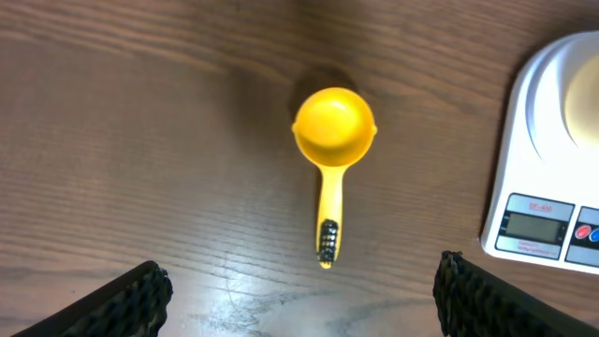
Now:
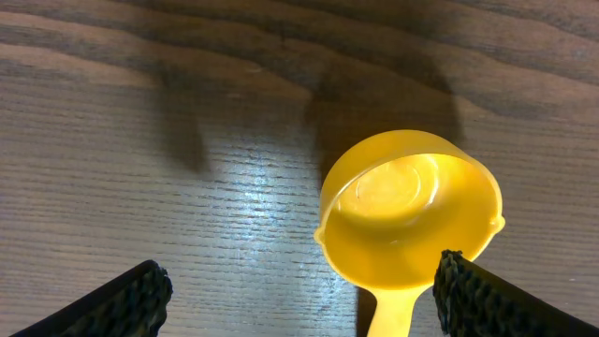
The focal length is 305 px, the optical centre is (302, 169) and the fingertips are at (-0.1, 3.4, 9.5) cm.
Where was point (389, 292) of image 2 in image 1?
[328, 169]
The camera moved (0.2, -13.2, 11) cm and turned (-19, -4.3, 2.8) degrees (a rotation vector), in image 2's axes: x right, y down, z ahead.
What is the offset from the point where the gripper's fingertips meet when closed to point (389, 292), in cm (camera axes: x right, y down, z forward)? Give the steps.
In image 1: (328, 169)
Lens distortion: small
Without the rotation = (328, 169) rotated by (19, 4.3, -2.8) degrees = (351, 61)
Shift in y = 61 - 292 = -231 px
Pixels from centre = 61 - 169 = -108 px
Depth = (focal length * move down - pixels from centre * move ahead) / shift = (305 * (-13.2) - (-108) * 11) / (-231) = (-4026 - (-1188)) / (-231) = -2838 / (-231) = 12.3 cm
Right of the camera = (x - centre x) * depth / focal length = (389 - 302) * 12.3 / 305 = 3.5 cm
Down from the camera = (y - centre y) * depth / focal length = (292 - 169) * 12.3 / 305 = 5.0 cm
Offset = (right, down, depth) - fingertips = (3.5, 5.0, 12.3) - (-0.1, 3.4, 9.5) = (3.6, 1.6, 2.8) cm
Would the fingertips close on that exact spot? no
